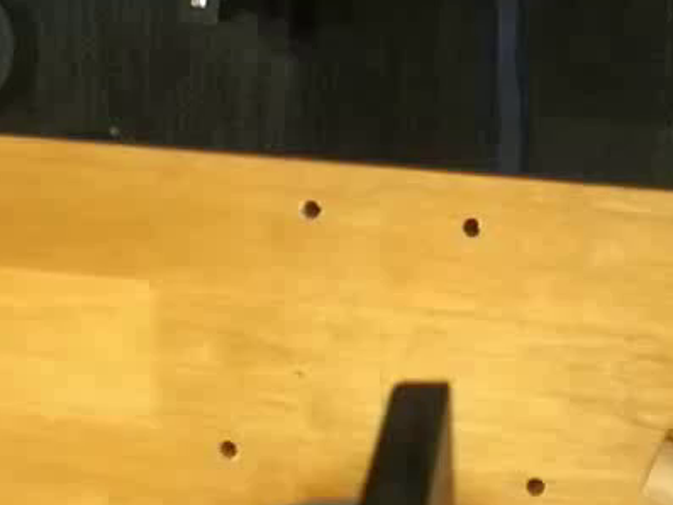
Which of point <114, 78> and point <311, 410> is at the front, depth-wise?
Answer: point <311, 410>
Tell me which of point <351, 358> and point <394, 95> is more distant from the lens.
Answer: point <394, 95>
What is the true 3D distance from point <114, 78> to point <224, 466> (centimeters)? Number only.
Answer: 89.6
Are the camera and point <114, 475> separated by more than 30 centimetres? Write 1 for yes and 0 for no.
Answer: 1
At what distance from the camera does point <224, 466> appear (centimeters)? Number only.
Answer: 66.0
What depth would a depth sensor at the camera report for point <300, 351> (centimeters)? Number only.
Answer: 63.6
